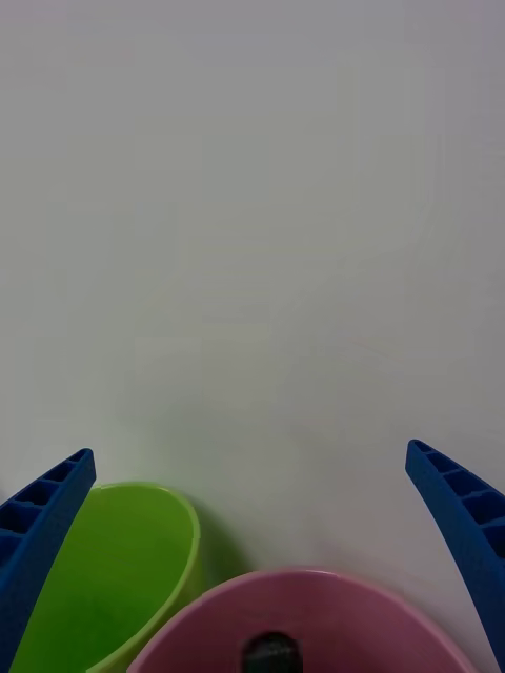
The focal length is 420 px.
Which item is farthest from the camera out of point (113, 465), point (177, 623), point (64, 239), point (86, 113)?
point (113, 465)

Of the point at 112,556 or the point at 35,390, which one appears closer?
the point at 112,556

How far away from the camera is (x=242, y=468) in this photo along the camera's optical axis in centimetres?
28.1

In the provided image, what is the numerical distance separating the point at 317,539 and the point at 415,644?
0.249 feet

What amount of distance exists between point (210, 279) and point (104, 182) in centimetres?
10.3

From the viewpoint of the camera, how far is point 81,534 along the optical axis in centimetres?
34.3

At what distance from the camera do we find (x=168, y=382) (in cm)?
29.7

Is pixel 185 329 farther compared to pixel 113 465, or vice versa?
pixel 113 465

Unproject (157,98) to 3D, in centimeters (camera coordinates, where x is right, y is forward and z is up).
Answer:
(-5.0, 22.7, 13.4)

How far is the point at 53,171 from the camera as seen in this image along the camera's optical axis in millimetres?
296

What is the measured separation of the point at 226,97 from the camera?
203mm

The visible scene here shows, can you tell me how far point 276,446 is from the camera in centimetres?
25.4

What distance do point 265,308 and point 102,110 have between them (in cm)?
16.1

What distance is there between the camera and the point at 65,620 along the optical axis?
12.90 inches

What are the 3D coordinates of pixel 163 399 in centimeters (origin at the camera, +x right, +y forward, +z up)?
(-6.3, 30.8, -4.4)

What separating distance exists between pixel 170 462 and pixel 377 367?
0.662 ft

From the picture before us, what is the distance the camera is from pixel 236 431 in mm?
271

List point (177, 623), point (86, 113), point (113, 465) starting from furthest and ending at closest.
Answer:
point (113, 465), point (86, 113), point (177, 623)

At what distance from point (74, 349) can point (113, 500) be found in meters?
0.13

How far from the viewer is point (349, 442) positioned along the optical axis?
0.721ft

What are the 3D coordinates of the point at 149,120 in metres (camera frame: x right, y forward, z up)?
(-0.056, 0.233, 0.125)

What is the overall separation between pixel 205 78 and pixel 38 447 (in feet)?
1.46

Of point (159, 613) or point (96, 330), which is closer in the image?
point (159, 613)
